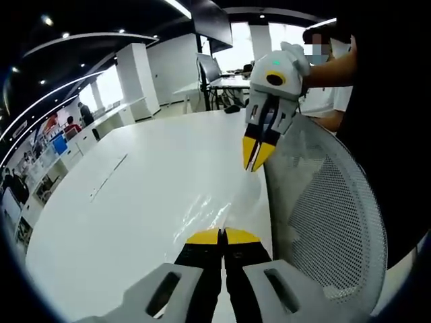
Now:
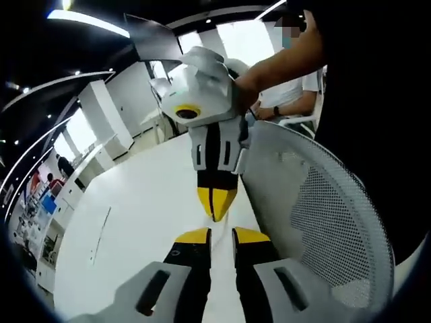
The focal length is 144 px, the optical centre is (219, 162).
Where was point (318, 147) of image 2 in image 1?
[338, 141]
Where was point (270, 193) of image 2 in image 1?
[286, 176]
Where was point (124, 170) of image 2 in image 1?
[147, 129]
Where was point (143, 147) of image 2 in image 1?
[168, 116]
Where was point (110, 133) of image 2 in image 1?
[139, 95]
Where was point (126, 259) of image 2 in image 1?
[129, 203]
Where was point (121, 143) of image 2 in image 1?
[147, 107]
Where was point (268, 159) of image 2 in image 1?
[292, 146]
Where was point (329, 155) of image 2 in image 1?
[345, 150]
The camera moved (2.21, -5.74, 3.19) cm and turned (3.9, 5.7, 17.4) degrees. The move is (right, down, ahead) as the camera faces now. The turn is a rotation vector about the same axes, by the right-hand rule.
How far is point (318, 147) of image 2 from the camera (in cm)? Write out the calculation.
Match in image 1: (338, 141)
Lens distortion: too large to triangulate
Depth by eye ≈ 18.2 cm
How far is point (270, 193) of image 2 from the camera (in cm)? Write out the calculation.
Match in image 1: (286, 176)
Lens distortion: too large to triangulate
Depth by eye ≈ 30.1 cm
